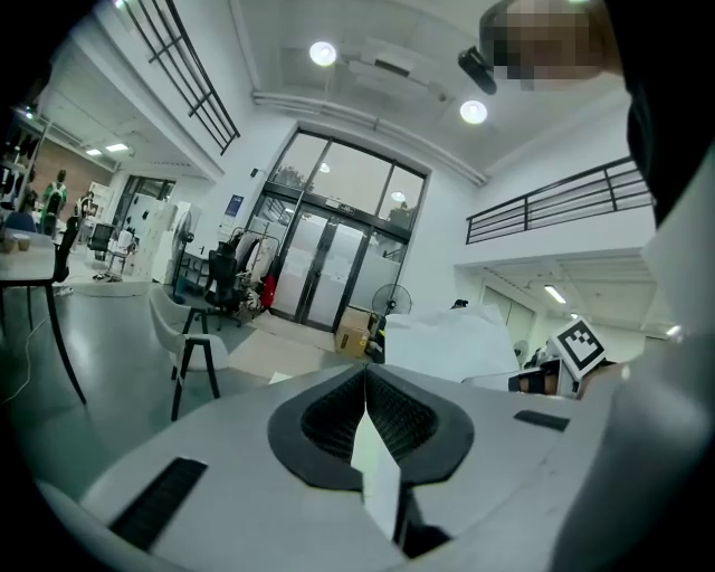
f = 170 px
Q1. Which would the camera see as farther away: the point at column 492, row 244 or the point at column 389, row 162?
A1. The point at column 389, row 162

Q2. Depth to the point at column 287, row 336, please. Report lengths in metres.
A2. 2.54 m

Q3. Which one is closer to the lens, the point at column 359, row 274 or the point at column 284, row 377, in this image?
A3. The point at column 284, row 377

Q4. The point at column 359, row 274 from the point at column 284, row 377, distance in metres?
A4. 3.18 m

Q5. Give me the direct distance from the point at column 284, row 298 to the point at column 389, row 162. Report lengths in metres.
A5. 4.08 m

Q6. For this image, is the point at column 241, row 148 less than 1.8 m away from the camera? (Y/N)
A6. N

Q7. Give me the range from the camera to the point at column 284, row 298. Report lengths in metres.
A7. 3.30 m

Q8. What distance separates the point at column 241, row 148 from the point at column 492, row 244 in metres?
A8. 5.65 m

